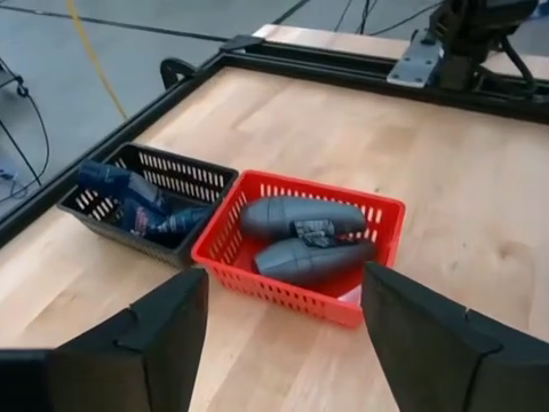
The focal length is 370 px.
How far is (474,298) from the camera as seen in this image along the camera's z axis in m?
0.32

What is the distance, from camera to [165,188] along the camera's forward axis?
1.414ft

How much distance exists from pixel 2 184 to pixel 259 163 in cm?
204.3

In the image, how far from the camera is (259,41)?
66.3 centimetres

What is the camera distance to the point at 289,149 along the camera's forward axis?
478 millimetres

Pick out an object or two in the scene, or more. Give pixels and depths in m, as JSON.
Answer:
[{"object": "red basket", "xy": [309, 247], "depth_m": 0.312}]

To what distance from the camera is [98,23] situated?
3.51m

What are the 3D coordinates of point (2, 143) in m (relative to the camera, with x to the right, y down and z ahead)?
(-1.697, -0.391, 2.185)

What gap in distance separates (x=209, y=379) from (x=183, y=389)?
231 mm

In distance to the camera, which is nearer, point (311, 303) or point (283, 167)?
point (311, 303)

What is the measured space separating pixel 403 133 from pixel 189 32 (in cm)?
310.8

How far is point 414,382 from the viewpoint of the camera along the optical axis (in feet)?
0.26

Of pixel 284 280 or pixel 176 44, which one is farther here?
pixel 176 44

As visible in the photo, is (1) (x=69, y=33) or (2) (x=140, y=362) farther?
(1) (x=69, y=33)

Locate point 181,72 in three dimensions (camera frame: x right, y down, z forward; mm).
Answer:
(-155, -221, 607)

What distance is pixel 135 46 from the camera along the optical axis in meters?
3.02

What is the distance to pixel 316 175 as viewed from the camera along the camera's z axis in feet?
1.44

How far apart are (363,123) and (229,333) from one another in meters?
0.33
